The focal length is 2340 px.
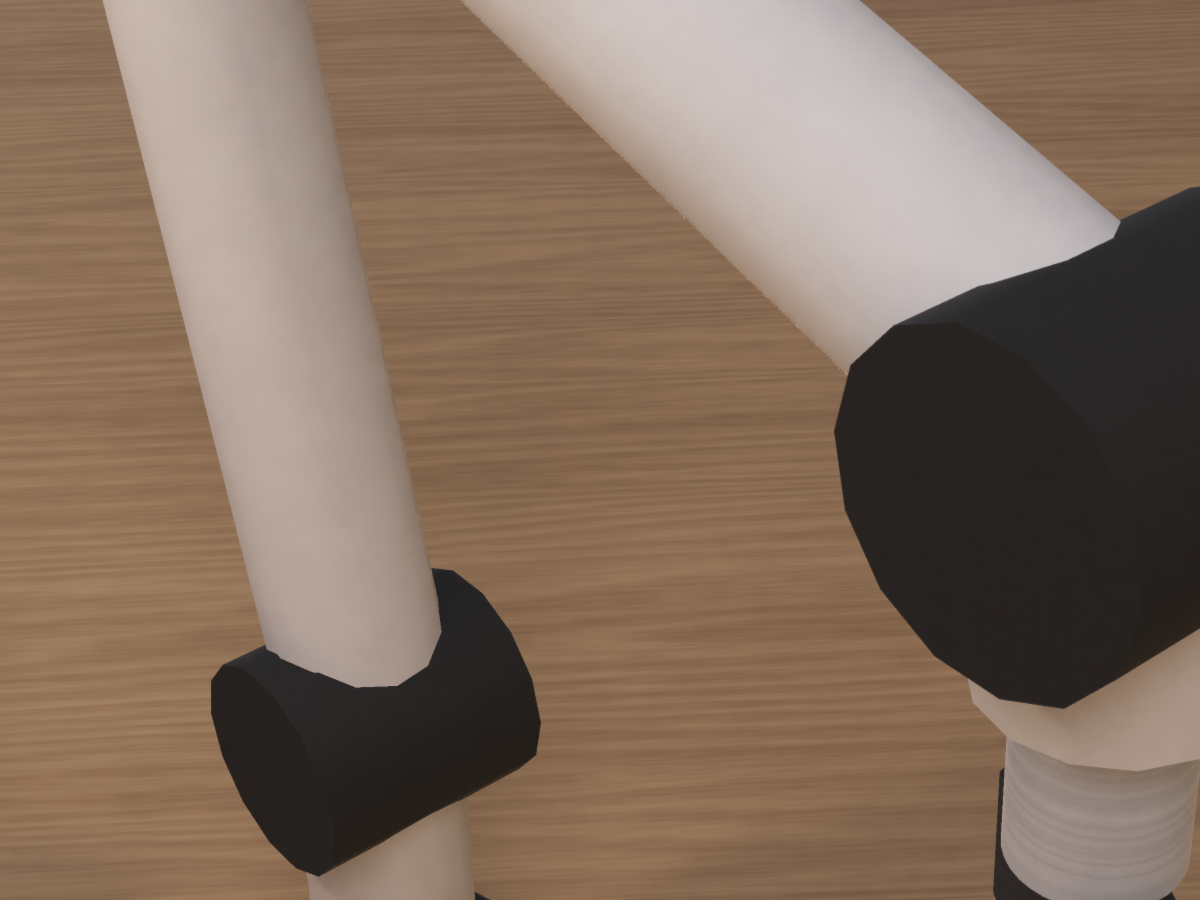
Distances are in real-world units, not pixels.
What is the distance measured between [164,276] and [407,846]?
76.4 cm

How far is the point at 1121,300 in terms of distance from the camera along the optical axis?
500mm

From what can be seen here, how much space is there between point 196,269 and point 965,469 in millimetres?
409

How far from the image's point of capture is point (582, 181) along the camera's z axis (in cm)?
172.5

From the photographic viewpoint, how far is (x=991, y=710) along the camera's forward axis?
56.2 centimetres

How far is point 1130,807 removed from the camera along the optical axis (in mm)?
567

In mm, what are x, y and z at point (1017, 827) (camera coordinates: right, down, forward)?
(105, 95, 590)

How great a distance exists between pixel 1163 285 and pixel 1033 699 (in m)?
0.096

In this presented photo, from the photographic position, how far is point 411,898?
0.961 metres

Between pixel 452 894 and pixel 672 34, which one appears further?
pixel 452 894

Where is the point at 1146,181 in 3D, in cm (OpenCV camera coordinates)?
(39.8, -19.6, 170.7)

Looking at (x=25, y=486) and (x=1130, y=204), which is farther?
(x=1130, y=204)

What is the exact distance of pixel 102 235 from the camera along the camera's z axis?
1671mm

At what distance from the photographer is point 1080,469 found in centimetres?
48.1

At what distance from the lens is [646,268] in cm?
161.5

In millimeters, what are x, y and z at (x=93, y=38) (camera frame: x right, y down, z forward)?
(-423, -344, 1957)

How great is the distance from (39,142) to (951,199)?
137.2 cm

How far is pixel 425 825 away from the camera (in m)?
0.944

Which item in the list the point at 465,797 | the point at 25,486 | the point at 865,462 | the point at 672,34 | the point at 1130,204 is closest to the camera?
the point at 865,462

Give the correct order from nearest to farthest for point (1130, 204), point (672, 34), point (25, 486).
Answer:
point (672, 34) < point (25, 486) < point (1130, 204)

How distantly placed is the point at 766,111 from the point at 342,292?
1.068 feet

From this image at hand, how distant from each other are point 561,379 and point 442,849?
58.0 centimetres

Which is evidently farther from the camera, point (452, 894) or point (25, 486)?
point (25, 486)
